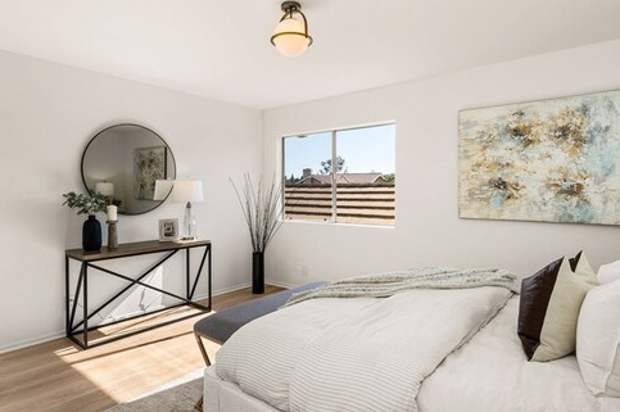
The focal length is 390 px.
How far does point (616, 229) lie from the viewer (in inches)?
112

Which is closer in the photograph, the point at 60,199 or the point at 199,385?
the point at 199,385

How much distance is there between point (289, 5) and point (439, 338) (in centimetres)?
200

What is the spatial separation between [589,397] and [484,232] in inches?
94.8

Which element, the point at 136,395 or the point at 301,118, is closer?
the point at 136,395

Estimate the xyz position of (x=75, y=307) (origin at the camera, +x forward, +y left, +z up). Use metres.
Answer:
(3.53, 2.07, -0.89)

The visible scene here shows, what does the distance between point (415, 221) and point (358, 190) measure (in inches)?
34.5

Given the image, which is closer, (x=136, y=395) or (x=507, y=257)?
(x=136, y=395)

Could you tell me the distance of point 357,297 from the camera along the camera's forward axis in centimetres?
227

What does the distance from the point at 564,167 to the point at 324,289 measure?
2195 mm

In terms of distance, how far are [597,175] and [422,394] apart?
8.36ft

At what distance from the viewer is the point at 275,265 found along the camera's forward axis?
5.28 m

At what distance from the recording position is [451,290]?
85.6 inches

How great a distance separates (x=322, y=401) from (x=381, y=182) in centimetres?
321

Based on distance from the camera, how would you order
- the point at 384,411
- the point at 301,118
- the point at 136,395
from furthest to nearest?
the point at 301,118 > the point at 136,395 > the point at 384,411

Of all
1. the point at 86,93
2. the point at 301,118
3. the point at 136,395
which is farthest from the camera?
the point at 301,118

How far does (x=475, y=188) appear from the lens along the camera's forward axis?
11.4 ft

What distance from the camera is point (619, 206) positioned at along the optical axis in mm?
2798

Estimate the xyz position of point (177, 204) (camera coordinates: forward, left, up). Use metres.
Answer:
(4.43, 1.48, 0.02)

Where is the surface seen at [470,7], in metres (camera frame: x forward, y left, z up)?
(2.34, -1.00, 1.24)

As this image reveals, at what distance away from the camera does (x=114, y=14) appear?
8.21 feet

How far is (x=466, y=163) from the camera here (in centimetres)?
353

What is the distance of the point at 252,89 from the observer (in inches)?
167
